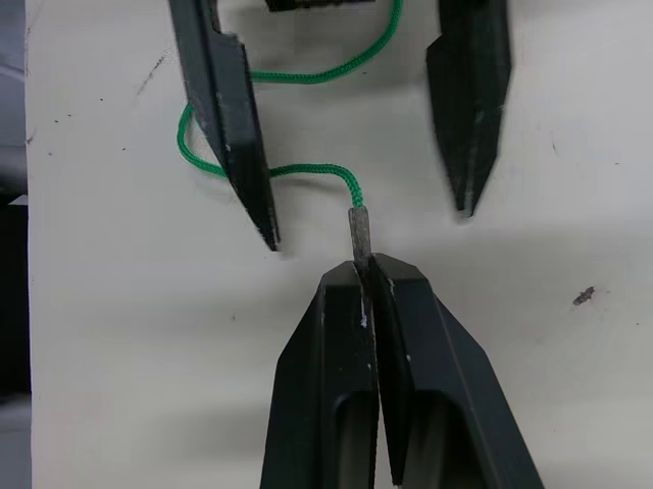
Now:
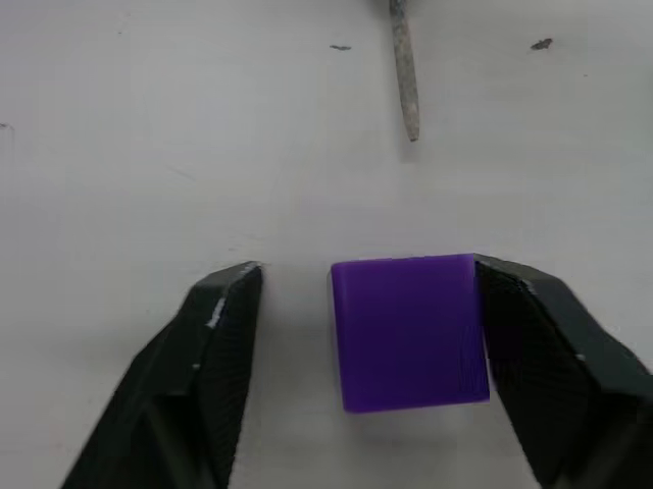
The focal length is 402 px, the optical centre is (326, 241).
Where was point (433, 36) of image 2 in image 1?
[468, 312]
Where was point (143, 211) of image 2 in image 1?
out of view
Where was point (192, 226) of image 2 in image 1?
out of view
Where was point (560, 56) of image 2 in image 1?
[605, 301]
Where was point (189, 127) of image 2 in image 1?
[245, 470]
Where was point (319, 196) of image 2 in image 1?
out of view
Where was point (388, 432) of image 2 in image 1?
out of view
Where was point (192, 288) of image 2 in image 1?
on the gripper
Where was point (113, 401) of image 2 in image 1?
on the gripper
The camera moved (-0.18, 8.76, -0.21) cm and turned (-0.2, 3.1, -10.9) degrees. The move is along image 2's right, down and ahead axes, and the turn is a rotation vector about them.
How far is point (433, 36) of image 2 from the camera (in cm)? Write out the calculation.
In image 1: (468, 312)
Lens distortion: small
With the camera's turn undone = (468, 312) rotated by (0.2, -3.1, 10.9) degrees = (429, 333)
Parallax in y = 333 − 36 = 297 px
Pixels from centre = 333 − 241 = 92 px
Depth = (focal length × move down − pixels from centre × move ahead) / parallax = (402 × 8.76 − 92 × (-0.21)) / 297 = (3521.52 − (-19.32)) / 297 = 3540.84 / 297 = 11.9 cm
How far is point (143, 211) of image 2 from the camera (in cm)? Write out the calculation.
In image 1: out of view, so can't triangulate
Depth ≈ 10.3 cm
